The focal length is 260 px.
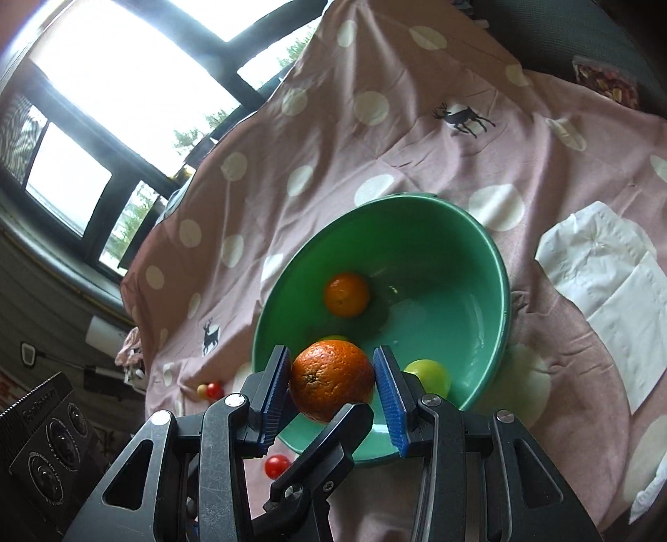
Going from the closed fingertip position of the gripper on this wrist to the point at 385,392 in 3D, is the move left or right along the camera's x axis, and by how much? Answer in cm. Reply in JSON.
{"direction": "right", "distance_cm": 2.0}

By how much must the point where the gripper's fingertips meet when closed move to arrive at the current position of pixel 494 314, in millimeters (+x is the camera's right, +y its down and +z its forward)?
(106, -18, 17)

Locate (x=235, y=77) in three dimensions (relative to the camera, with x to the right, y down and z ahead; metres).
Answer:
(-0.424, -0.906, 0.784)

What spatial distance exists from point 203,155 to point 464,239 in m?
1.336

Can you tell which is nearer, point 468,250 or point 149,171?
point 468,250

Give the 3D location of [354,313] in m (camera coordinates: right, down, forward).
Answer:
(0.021, 0.026, 0.245)

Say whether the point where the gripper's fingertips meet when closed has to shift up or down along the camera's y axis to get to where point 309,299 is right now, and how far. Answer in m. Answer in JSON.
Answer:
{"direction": "up", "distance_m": 0.023}

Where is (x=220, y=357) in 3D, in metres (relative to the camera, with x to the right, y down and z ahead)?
(-0.170, 0.108, 0.352)

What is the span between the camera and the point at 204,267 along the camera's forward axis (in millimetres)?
571

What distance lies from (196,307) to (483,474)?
0.632 metres

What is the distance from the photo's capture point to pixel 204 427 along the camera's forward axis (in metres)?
0.060

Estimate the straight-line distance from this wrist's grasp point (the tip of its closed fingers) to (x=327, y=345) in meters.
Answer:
0.018

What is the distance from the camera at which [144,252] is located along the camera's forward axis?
57.8 centimetres

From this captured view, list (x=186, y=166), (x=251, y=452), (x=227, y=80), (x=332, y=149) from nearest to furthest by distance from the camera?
(x=251, y=452) < (x=332, y=149) < (x=227, y=80) < (x=186, y=166)

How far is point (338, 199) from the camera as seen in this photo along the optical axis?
392 millimetres

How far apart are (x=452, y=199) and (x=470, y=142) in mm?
121

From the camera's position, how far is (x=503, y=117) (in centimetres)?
26.0

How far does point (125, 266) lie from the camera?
45.75 inches

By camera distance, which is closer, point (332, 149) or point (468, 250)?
point (468, 250)

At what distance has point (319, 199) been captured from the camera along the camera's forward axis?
0.423 metres

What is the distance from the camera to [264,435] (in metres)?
0.069

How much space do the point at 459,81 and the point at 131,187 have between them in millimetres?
1336

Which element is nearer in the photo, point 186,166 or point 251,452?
point 251,452

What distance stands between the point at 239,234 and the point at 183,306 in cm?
27.9

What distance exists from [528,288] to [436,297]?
8.2cm

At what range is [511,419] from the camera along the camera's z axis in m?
0.061

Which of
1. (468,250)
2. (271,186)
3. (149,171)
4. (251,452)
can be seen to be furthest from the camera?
(149,171)
